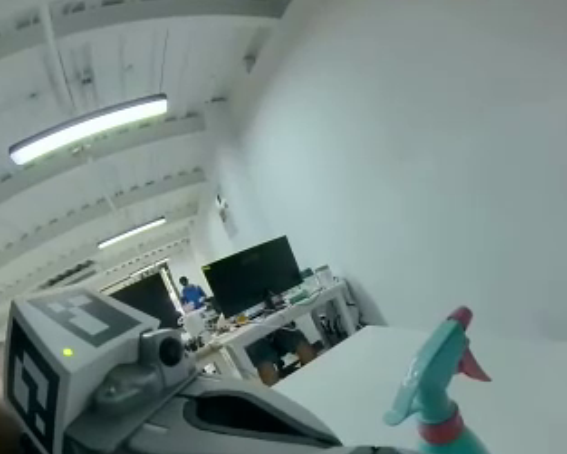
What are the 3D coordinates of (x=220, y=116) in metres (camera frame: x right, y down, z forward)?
(-0.676, -1.141, 3.013)

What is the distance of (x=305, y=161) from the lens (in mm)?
2040

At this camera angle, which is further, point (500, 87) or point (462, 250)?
point (462, 250)

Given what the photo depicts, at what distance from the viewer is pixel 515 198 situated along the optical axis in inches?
32.90

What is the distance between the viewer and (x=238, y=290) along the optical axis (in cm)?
176.8

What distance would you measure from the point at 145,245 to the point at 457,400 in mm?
6404

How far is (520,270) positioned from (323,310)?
143.8 cm

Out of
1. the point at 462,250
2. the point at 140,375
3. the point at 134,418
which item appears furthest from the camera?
the point at 462,250

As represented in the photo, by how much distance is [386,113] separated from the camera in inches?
52.10

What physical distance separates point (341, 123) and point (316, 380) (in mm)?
1462

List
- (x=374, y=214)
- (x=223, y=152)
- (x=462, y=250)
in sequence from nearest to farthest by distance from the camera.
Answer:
1. (x=462, y=250)
2. (x=374, y=214)
3. (x=223, y=152)

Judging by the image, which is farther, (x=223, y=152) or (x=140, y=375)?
(x=223, y=152)

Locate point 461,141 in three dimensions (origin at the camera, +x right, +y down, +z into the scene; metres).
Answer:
(0.699, -0.400, 1.010)

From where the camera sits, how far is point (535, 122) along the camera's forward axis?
2.380 feet

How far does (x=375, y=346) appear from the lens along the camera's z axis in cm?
58.5

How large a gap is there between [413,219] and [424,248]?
0.532 ft

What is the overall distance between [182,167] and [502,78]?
4.06 metres

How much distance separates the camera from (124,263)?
584.7 centimetres

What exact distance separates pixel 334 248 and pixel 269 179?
3.120ft

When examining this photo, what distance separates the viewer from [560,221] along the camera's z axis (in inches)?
26.93

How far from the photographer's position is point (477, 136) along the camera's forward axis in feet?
3.09

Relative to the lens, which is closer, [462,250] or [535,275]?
[535,275]

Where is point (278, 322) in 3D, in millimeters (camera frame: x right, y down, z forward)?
(-51, 561, 1601)
